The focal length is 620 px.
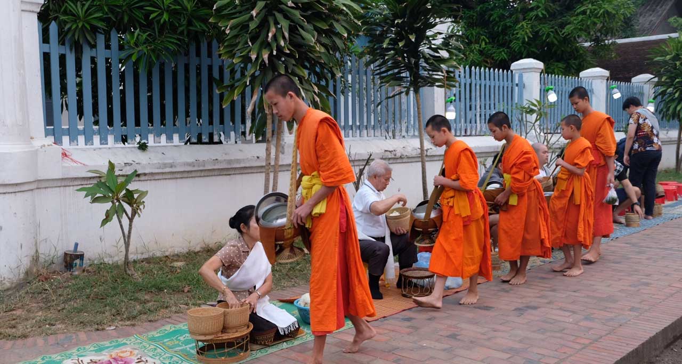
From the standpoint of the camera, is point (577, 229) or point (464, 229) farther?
point (577, 229)

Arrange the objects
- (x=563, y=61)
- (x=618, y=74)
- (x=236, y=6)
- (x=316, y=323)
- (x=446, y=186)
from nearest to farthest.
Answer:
(x=316, y=323) < (x=446, y=186) < (x=236, y=6) < (x=563, y=61) < (x=618, y=74)

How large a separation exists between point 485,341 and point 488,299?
116 cm

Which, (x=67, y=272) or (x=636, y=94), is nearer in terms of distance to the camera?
(x=67, y=272)

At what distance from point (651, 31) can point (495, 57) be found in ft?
45.2

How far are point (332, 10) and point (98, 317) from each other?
3.58 metres

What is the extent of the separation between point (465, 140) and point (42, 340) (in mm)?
7581

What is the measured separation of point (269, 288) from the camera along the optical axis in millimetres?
4234

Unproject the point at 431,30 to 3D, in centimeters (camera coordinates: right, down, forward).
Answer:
(133, -222, 912)

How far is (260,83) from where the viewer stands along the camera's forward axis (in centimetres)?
609

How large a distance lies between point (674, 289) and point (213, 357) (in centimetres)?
419

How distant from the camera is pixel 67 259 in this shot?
557 cm

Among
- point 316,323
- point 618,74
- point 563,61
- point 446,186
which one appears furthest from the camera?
point 618,74

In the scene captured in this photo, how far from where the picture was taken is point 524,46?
16000mm

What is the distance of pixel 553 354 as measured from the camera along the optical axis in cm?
401

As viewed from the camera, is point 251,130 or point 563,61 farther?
point 563,61

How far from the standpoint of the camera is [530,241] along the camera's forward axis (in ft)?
19.3

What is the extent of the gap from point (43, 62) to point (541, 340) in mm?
5195

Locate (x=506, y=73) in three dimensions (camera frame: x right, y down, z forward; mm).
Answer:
(3062, -2012, 11508)

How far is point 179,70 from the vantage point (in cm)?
664

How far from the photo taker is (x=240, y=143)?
287 inches

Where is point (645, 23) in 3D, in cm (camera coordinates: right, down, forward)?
(1306, -679, 2666)

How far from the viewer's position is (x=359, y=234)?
542 centimetres
